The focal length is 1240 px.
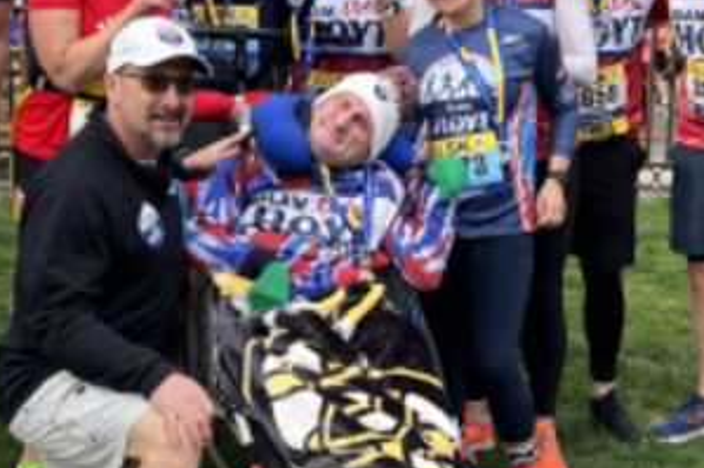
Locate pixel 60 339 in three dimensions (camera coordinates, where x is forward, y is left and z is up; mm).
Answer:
(3205, 766, -279)

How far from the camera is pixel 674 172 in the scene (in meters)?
5.22

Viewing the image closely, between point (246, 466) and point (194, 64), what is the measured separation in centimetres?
184

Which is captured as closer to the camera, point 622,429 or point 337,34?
point 337,34

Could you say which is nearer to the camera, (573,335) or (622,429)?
(622,429)

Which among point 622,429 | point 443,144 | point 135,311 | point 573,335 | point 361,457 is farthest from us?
point 573,335

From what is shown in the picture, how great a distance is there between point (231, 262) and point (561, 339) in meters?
1.56

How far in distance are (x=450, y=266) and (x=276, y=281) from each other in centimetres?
95

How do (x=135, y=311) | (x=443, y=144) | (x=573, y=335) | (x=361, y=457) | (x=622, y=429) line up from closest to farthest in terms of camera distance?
(x=361, y=457) < (x=135, y=311) < (x=443, y=144) < (x=622, y=429) < (x=573, y=335)

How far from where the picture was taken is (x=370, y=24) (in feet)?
14.2

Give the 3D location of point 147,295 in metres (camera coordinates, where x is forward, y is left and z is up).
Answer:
(3.51, 0.58, -0.17)

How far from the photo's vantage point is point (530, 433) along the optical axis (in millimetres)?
4289

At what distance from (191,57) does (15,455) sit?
2.34m

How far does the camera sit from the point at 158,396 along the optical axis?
3.08m

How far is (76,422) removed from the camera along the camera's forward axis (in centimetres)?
335

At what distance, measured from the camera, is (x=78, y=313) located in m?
3.21

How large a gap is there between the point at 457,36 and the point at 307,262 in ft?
3.30

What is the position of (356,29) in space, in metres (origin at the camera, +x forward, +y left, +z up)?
(4.34, -0.01, 0.71)

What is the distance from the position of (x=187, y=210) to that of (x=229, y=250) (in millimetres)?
220

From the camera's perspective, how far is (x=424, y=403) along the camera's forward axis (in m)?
3.23

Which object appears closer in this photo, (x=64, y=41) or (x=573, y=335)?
(x=64, y=41)

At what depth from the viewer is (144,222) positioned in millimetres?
3430

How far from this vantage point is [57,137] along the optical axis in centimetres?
417
